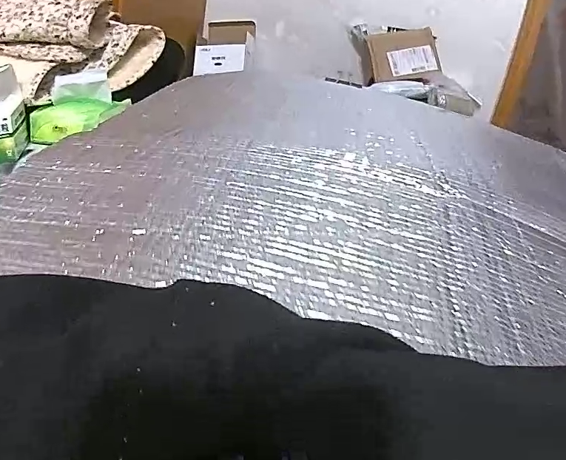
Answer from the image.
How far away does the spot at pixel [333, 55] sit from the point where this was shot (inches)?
53.8
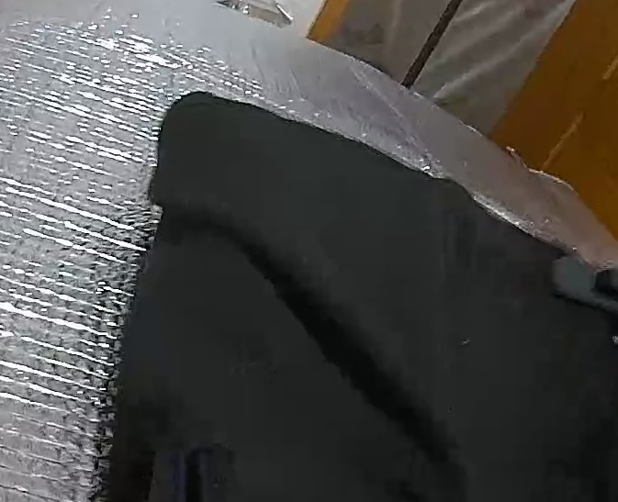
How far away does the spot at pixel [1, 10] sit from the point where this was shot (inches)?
12.0
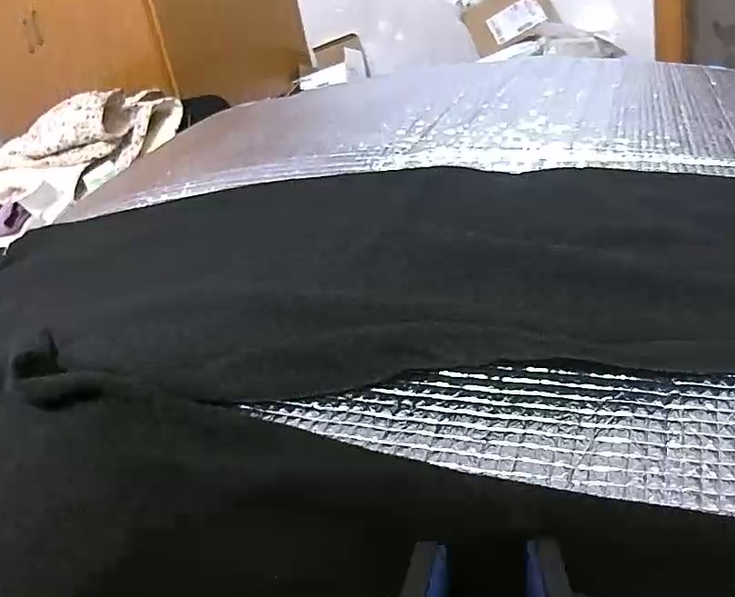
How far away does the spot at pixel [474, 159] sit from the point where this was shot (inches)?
12.2
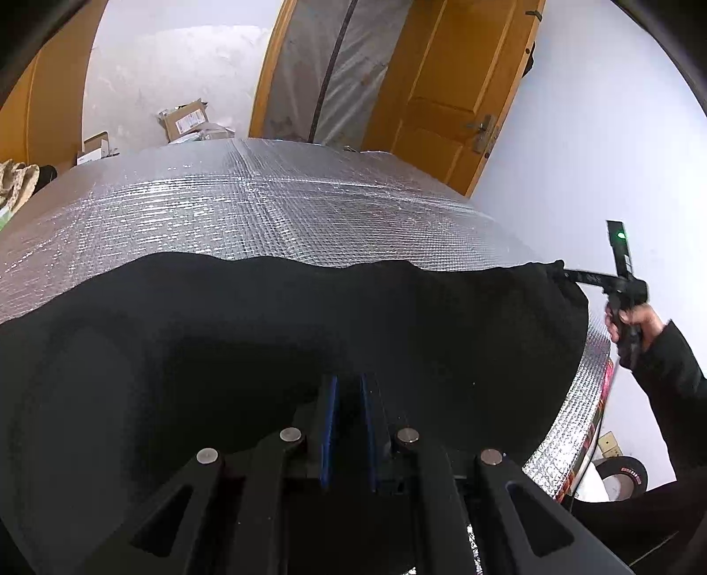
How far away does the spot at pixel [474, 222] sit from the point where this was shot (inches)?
16.4
